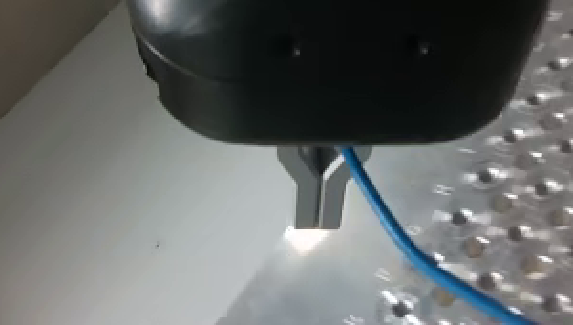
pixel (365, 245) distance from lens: 21.4 centimeters
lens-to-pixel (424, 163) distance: 22.9 centimeters
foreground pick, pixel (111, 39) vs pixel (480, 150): pixel (480, 150)
